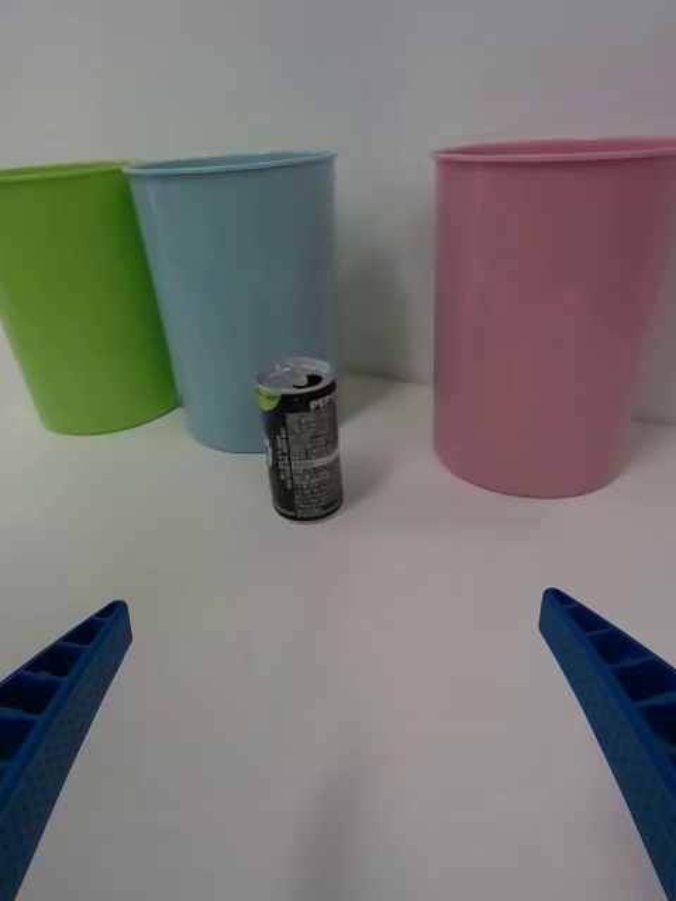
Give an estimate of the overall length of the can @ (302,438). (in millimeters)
112 mm

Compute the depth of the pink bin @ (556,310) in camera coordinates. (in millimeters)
325 mm

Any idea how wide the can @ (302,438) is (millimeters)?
48 mm

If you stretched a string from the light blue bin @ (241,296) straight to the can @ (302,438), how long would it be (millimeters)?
129 mm

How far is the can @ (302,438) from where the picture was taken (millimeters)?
353 mm

